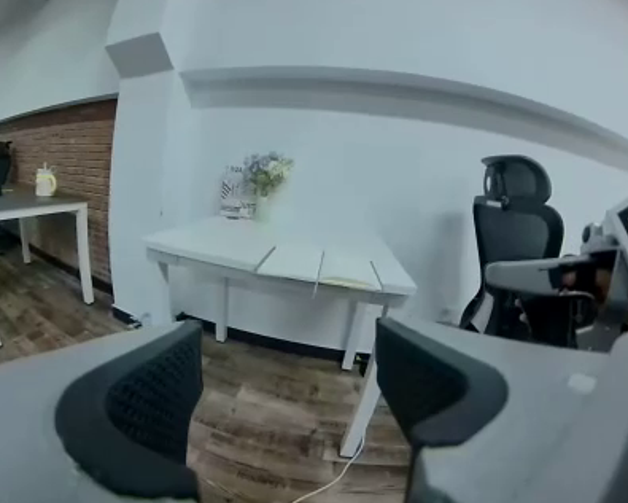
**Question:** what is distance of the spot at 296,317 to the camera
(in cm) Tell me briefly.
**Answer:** I'd say 131.3 cm.

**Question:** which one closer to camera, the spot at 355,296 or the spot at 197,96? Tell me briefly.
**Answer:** That would be the spot at 355,296.

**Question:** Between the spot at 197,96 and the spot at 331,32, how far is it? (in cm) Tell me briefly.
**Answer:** That's roughly 78.8 cm.

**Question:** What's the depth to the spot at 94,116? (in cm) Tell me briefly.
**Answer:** The camera is 114.2 cm from the spot at 94,116.

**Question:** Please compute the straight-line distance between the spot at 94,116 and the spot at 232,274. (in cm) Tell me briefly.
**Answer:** The distance is about 175.8 cm.

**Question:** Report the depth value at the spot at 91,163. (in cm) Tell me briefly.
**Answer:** 123.9 cm.

